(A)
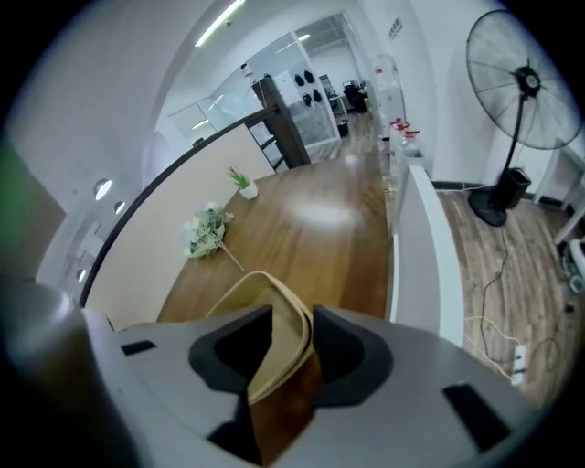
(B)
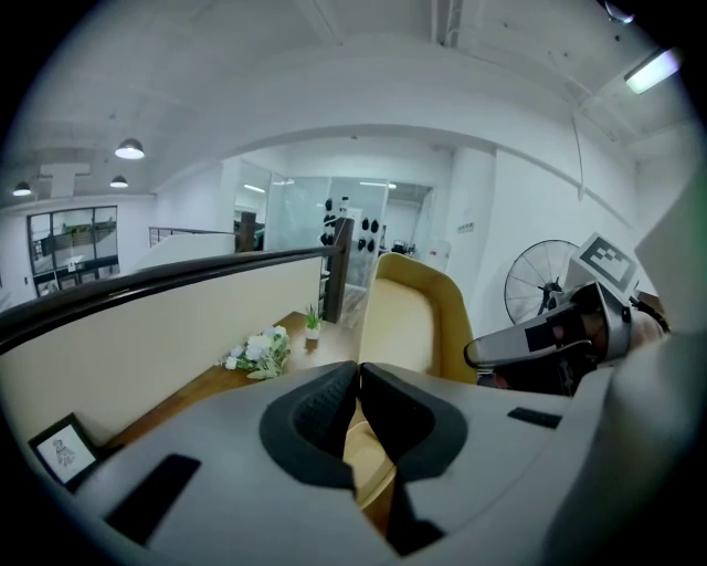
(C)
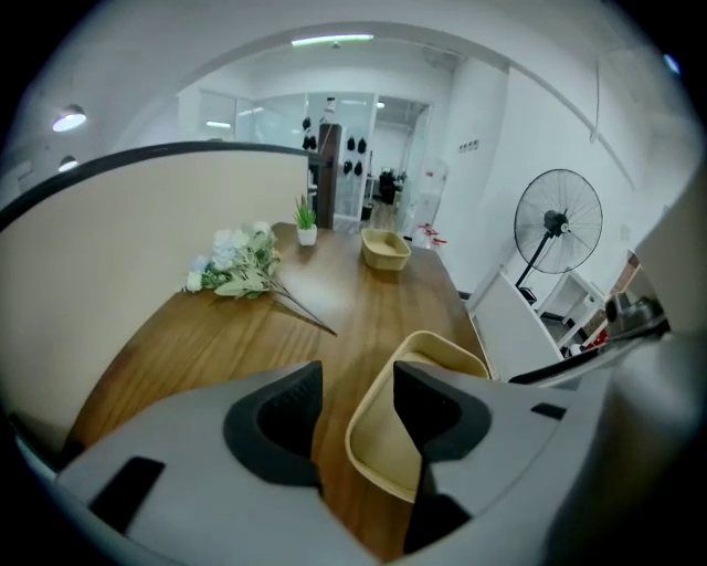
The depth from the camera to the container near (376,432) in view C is fourteen centimetres.
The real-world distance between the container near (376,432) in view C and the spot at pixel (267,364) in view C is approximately fifteen centimetres.
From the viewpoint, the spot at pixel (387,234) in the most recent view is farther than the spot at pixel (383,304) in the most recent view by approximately twenty-one centimetres.
